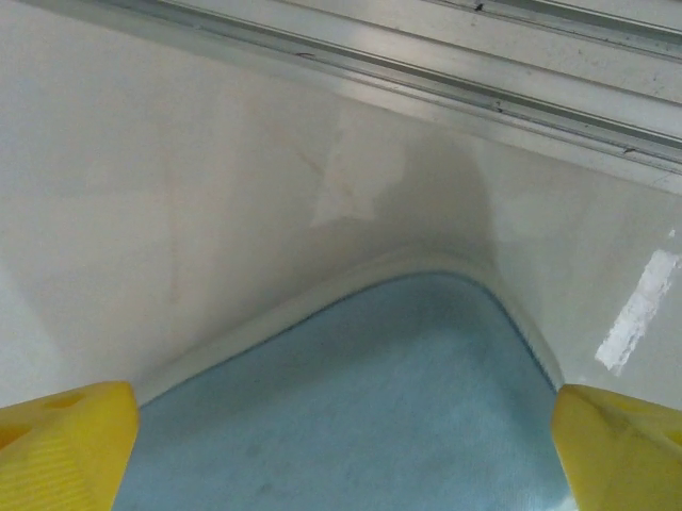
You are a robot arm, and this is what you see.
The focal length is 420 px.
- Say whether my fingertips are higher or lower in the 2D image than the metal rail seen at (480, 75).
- lower
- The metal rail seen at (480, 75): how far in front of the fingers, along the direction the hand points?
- 6.9 cm
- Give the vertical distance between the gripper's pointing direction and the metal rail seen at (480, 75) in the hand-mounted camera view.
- up: 6.5 cm
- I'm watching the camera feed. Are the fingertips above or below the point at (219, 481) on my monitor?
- above
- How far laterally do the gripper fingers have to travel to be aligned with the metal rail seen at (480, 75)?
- right: 4.1 cm
